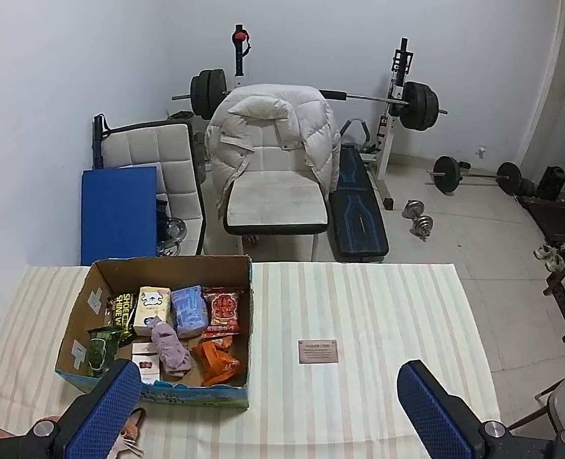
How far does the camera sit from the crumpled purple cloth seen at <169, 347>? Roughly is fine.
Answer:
19in
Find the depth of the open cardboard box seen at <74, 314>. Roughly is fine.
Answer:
18in
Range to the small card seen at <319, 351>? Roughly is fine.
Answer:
22in
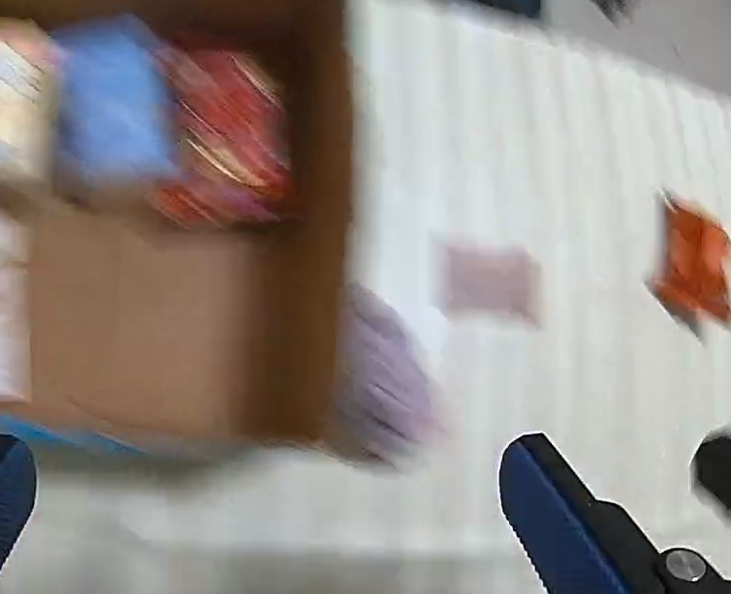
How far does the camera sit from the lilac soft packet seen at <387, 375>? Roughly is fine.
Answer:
14in
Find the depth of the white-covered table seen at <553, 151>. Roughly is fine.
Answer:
17in
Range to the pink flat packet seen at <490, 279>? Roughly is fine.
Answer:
15in
